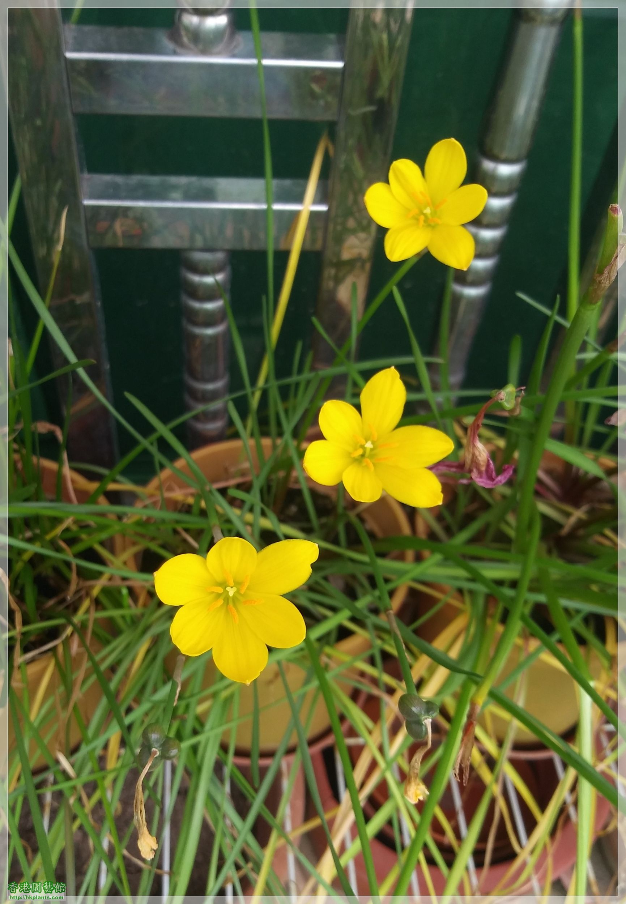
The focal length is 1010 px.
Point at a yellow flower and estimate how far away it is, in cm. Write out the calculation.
Location: (236, 602)
Edges: (171, 627), (310, 571)
Size in the image = √((310 − 171)² + (627 − 571)²) = 150 px
True size ≈ 4.2 cm
Depth = focal length × true size / size in the image = 1010 × 4.2 / 150 = 28.3 cm
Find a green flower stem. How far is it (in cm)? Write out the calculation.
Location: (576, 191)
Edges: (569, 440), (576, 6)
Size in the image = √((576 − 569)² + (440 − 6)²) = 434 px
True size ≈ 15.4 cm
Depth = focal length × true size / size in the image = 1010 × 15.4 / 434 = 35.8 cm
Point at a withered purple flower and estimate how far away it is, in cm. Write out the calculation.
Location: (478, 451)
Edges: (467, 483), (510, 385)
Size in the image = √((510 − 467)² + (483 − 385)²) = 107 px
True size ≈ 3.3 cm
Depth = focal length × true size / size in the image = 1010 × 3.3 / 107 = 31.1 cm
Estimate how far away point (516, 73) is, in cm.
38.7
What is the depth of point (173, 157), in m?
0.436
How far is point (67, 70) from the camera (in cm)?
35.4
